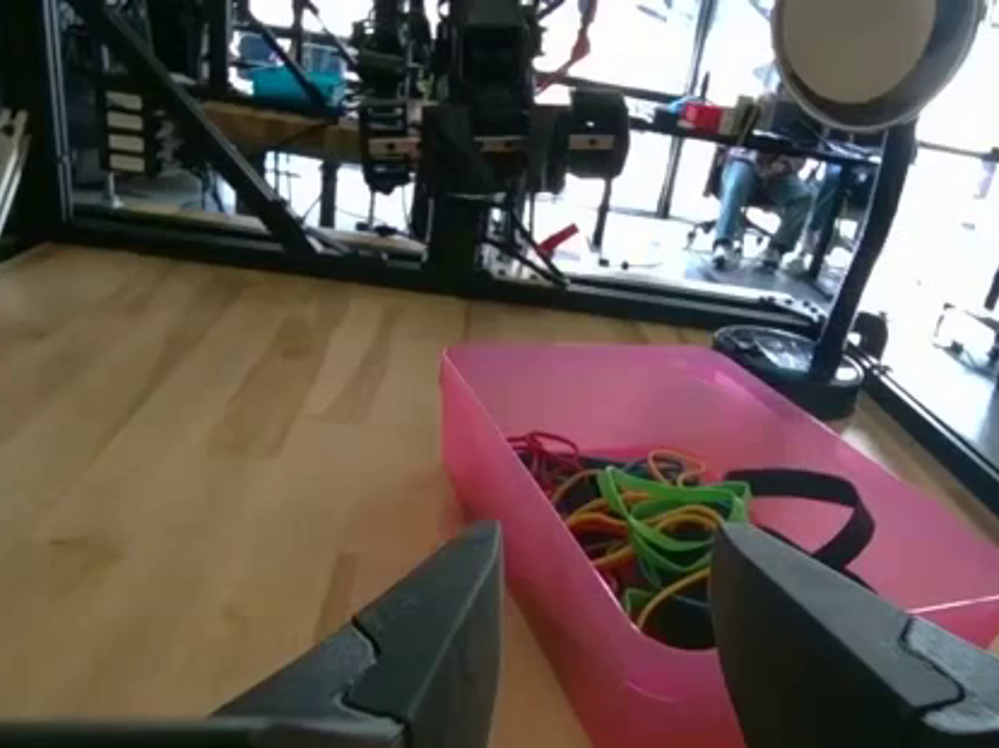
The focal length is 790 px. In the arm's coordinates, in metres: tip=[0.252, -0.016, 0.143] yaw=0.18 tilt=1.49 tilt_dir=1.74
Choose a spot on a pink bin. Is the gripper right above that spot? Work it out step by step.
Pink bin: pixel (624, 398)
Where the gripper would land: below the image
Gap right in the image: about 0.050 m
Gap up in the image: about 0.367 m
Image right, in the arm's axes = (cos(yaw), sin(yaw)) = (cos(0.18), sin(0.18)) = (0.984, 0.179)
Image up, in the arm's axes = (-sin(yaw), cos(yaw)) = (-0.179, 0.984)
Move = gap right * image right + gap up * image up = 0.050 * (0.984, 0.179) + 0.367 * (-0.179, 0.984) = (-0.016, 0.370) m
New position = tip + move = (0.252, -0.016) + (-0.016, 0.370) = (0.236, 0.354) m
Distance to move = sqrt((-0.016)^2 + 0.370^2) = 0.370 m
Lined up (within 0.02 m)? 0.370 >= 0.02, so no
